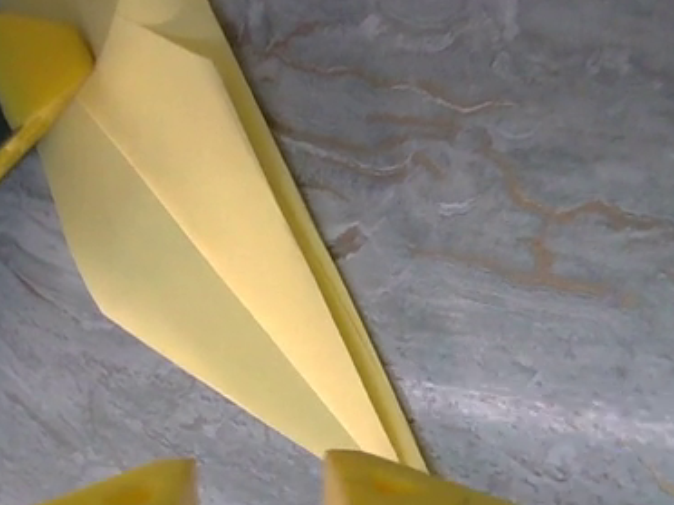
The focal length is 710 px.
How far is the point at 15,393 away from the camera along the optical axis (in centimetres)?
28.3

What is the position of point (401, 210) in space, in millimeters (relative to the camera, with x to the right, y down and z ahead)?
(15, -10, 168)

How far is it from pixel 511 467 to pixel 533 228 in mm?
57

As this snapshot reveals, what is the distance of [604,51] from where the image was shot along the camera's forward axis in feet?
0.451

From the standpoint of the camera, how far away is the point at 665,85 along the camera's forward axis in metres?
0.134

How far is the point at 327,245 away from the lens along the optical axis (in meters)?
0.182

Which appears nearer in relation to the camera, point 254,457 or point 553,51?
point 553,51

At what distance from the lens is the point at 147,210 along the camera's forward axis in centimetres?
21.3

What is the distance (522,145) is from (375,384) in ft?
0.231

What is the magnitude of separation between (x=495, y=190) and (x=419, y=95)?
0.088ft

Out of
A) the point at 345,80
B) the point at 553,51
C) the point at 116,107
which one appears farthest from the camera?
the point at 116,107

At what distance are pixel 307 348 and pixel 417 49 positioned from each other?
82 mm

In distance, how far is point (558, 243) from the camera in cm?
15.1

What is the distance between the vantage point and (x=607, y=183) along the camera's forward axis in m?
0.143

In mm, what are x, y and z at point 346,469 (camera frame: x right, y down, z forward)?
(1, 26, 86)

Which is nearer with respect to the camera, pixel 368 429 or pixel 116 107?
pixel 368 429

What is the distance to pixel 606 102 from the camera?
140 millimetres

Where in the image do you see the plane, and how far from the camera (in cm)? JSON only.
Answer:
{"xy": [200, 185], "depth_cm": 19.7}
